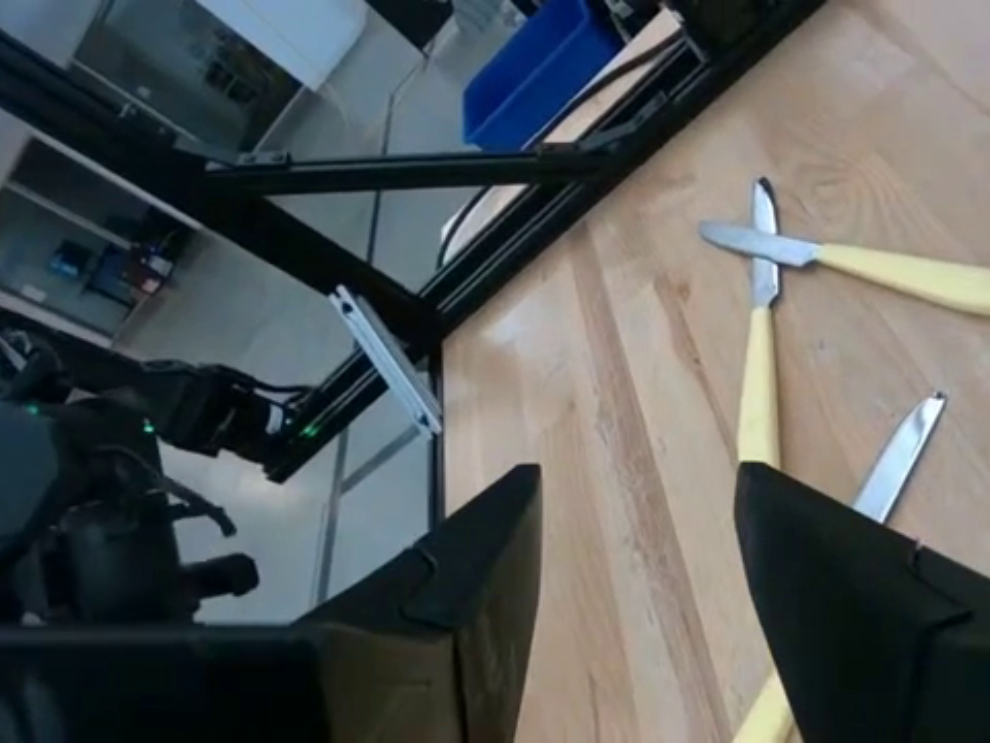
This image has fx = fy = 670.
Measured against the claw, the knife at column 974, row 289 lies right.
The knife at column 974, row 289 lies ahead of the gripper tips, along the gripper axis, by 18.8 cm.
